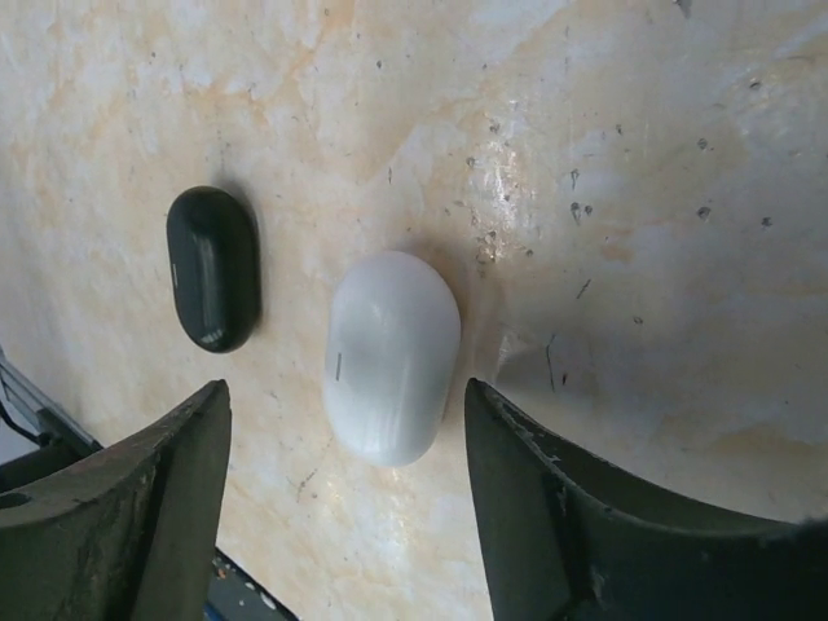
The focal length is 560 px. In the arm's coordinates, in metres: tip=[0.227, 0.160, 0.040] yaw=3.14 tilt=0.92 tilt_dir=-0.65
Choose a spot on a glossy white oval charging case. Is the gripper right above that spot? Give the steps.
Glossy white oval charging case: pixel (393, 337)
Going straight down, the gripper lands at: (369, 382)
Offset right in the picture ≈ 0.007 m
Offset up in the picture ≈ 0.016 m
Picture right, in the arm's axes = (cos(yaw), sin(yaw)) = (cos(3.14), sin(3.14)) = (-1.000, 0.002)
Picture up, in the arm's axes = (-sin(yaw), cos(yaw)) = (-0.002, -1.000)
Move = offset right × picture right + offset up × picture up = 0.007 × (-1.000, 0.002) + 0.016 × (-0.002, -1.000) = (-0.007, -0.016) m
Target = tip + move = (0.227, 0.160) + (-0.007, -0.016) = (0.220, 0.144) m
Length of the move = √((-0.007)² + (-0.016)²) = 0.017 m
Lined up (within 0.02 m)? 0.017 < 0.02, so yes
